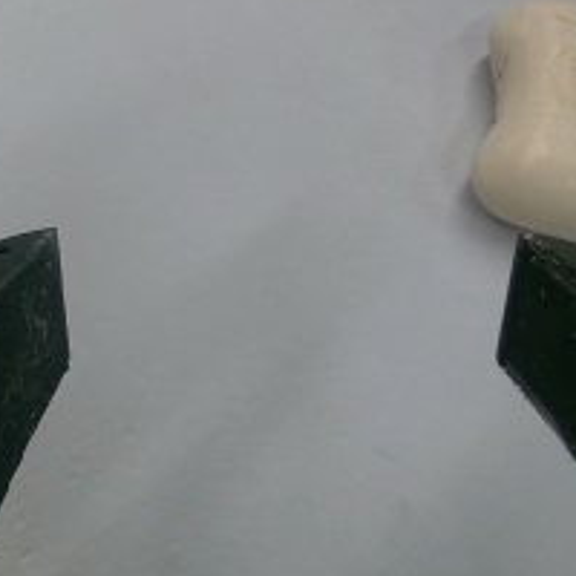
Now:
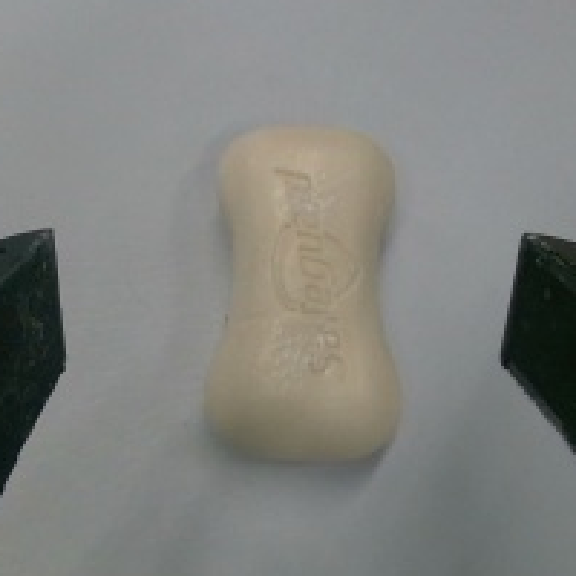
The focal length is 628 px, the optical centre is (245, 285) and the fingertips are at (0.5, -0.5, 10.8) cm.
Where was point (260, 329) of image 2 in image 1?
[537, 115]
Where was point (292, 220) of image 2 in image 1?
[566, 50]
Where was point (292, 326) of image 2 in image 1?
[564, 116]
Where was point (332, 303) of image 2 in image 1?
out of view
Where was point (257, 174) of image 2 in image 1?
[539, 15]
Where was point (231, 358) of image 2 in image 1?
[501, 141]
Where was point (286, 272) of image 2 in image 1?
[562, 81]
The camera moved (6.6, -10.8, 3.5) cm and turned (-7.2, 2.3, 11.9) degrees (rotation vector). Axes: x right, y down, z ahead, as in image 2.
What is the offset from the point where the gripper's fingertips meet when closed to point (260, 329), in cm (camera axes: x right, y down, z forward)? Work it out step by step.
Same point in image 1: (537, 115)
Lens distortion: small
Corrected for the turn = (537, 115) rotated by (7.2, -2.3, -11.9) degrees = (470, -26)
Parallax in y = -26 − 329 = -355 px
Pixels from centre = -26 − 285 = -311 px
Depth = (focal length × move down − pixels from centre × move ahead) ÷ parallax = (628 × (-10.8) − (-311) × 3.5) ÷ (-355) = (-6782.4 − (-1088.5)) ÷ (-355) = -5693.9 ÷ (-355) = 16.0 cm
Right of the camera = (x − centre x) × depth ÷ focal length = (260 − 245) × 16.0 ÷ 628 = 0.4 cm
Down from the camera = (y − centre y) × depth ÷ focal length = (329 − 285) × 16.0 ÷ 628 = 1.1 cm
Offset = (right, down, depth) − fingertips = (0.4, 1.1, 16.0) − (0.5, -0.5, 10.8) = (-0.1, 1.6, 5.2) cm
Would closing now pinch that exact spot? no
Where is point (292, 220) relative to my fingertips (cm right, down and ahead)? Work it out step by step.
Same point in image 1: (566, 50)
Lens distortion: small
Corrected for the turn = (566, 50) rotated by (7.2, -2.3, -11.9) degrees = (489, -102)
Parallax in y = -102 − 220 = -322 px
Pixels from centre = -102 − 285 = -387 px
Depth = (focal length × move down − pixels from centre × move ahead) ÷ parallax = (628 × (-10.8) − (-387) × 3.5) ÷ (-322) = (-6782.4 − (-1354.5)) ÷ (-322) = -5427.9 ÷ (-322) = 16.9 cm
Right of the camera = (x − centre x) × depth ÷ focal length = (292 − 245) × 16.9 ÷ 628 = 1.3 cm
Down from the camera = (y − centre y) × depth ÷ focal length = (220 − 285) × 16.9 ÷ 628 = -1.7 cm
Offset = (right, down, depth) − fingertips = (1.3, -1.7, 16.9) − (0.5, -0.5, 10.8) = (0.8, -1.2, 6.1) cm
Would closing now pinch that exact spot? no
